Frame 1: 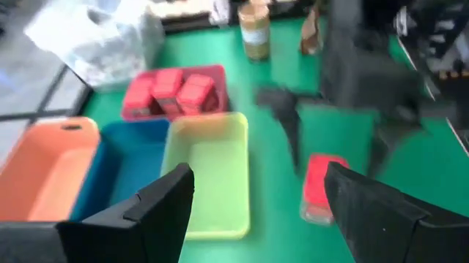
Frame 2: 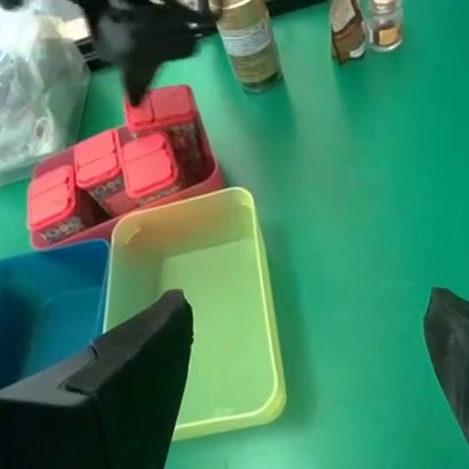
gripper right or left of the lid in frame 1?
Left
